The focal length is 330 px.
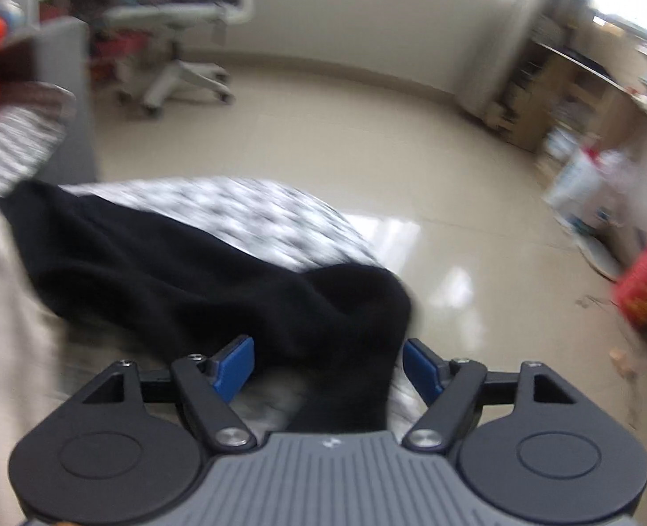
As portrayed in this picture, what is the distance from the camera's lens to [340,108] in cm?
148.3

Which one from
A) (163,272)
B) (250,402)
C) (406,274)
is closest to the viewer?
(250,402)

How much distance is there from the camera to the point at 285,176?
101.7cm

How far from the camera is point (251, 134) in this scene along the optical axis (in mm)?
1164

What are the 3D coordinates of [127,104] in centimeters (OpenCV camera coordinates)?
(-92.9, -74.5, 121.4)

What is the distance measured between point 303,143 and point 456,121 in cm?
112.3

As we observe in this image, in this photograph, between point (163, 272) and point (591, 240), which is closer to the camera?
point (163, 272)

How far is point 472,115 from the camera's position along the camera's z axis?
1.928 metres

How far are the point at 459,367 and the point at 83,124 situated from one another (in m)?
0.929

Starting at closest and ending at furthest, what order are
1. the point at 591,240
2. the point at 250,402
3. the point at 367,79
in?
the point at 250,402 → the point at 591,240 → the point at 367,79

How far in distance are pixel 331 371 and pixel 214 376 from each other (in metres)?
0.087

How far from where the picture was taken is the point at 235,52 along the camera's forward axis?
1.690 m

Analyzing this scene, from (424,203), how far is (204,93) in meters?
1.148

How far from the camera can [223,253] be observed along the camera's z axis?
0.678 feet

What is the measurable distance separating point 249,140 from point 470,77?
1.585 meters

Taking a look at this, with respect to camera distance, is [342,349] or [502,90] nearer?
[342,349]

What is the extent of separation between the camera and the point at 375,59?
1765mm

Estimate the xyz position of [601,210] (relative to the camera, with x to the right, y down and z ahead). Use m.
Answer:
(1.246, -0.236, 1.065)

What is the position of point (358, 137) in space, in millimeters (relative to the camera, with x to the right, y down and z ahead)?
(145, -529, 1309)

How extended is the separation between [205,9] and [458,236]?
1.269 metres

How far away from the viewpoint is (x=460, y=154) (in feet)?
4.684

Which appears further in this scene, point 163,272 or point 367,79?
point 367,79

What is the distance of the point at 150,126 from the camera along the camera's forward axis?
1100mm
